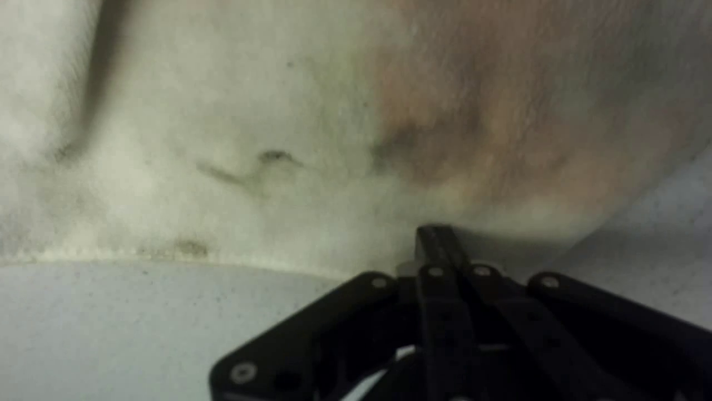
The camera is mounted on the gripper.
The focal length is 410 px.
[request] Estimate how far from the lens point (237, 73) is.
[reply] Point (237, 73) sits 14.7 centimeters from the camera.
[request] Give a pixel on a pinkish-brown stain, and its distance along the optical axis in cm.
[reply] (495, 122), 14.3 centimeters
